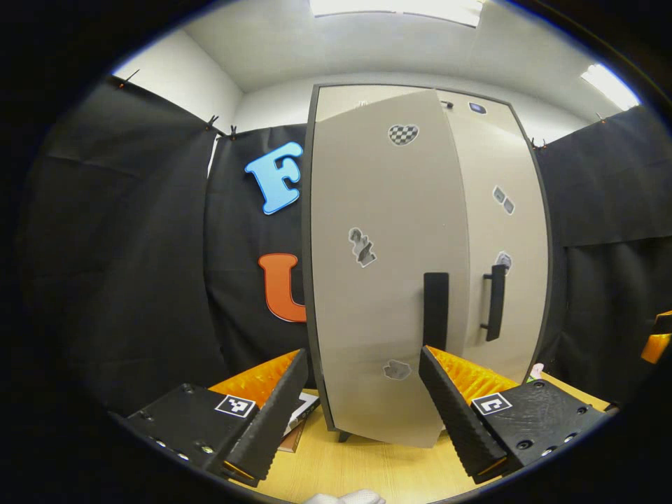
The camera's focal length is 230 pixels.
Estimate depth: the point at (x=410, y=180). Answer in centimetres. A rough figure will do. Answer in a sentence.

From the lens, the point at (x=410, y=180) is about 30 centimetres away.

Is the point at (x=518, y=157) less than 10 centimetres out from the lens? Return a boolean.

False

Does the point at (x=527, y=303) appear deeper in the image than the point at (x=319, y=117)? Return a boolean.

False

